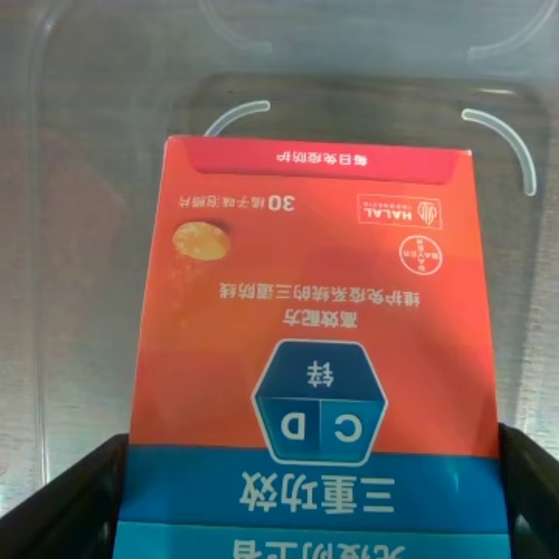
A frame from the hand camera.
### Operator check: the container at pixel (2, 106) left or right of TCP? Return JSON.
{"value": "left"}

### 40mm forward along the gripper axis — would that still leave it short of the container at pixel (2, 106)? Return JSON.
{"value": true}

